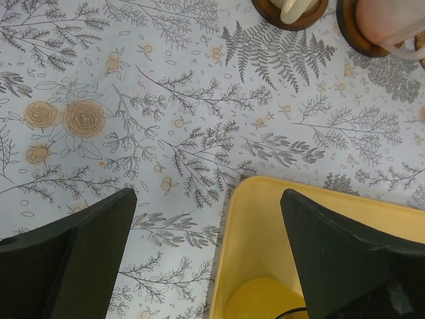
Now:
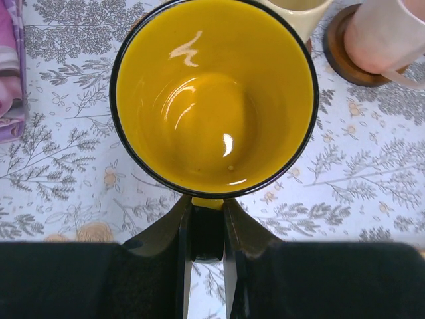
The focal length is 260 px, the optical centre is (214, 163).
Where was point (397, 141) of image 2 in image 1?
[375, 108]
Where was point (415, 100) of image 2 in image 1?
[397, 79]
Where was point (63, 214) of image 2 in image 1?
[56, 84]
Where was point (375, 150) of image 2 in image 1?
[356, 110]
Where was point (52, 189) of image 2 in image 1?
[49, 57]
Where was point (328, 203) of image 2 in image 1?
[308, 143]
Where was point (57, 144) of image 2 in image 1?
[62, 13]
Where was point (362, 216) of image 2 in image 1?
[332, 161]
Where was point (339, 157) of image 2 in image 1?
[326, 107]
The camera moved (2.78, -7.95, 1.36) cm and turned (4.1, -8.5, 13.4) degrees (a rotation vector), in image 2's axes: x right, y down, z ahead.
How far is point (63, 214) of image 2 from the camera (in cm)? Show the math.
In image 1: (56, 84)
Lens distortion: small
With the camera's turn undone = (56, 84) rotated by (-4.1, 8.5, -13.4) degrees = (96, 140)
Disparity in y = 140 − 214 = -74 px
Pixels from centre = 140 − 163 = -23 px
Depth = (focal length × move down − pixels from centre × move ahead) / disparity = (260 × (-7.95) − (-23) × 1.36) / (-74) = (-2067 − (-31.28)) / (-74) = -2035.72 / (-74) = 27.5 cm
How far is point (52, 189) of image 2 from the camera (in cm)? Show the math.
In image 1: (49, 57)
Lens distortion: small
With the camera's turn undone = (49, 57) rotated by (-4.1, 8.5, -13.4) degrees = (86, 118)
Disparity in y = 118 − 189 = -71 px
Pixels from centre = 118 − 163 = -45 px
Depth = (focal length × move down − pixels from centre × move ahead) / disparity = (260 × (-7.95) − (-45) × 1.36) / (-71) = (-2067 − (-61.2)) / (-71) = -2005.8 / (-71) = 28.3 cm
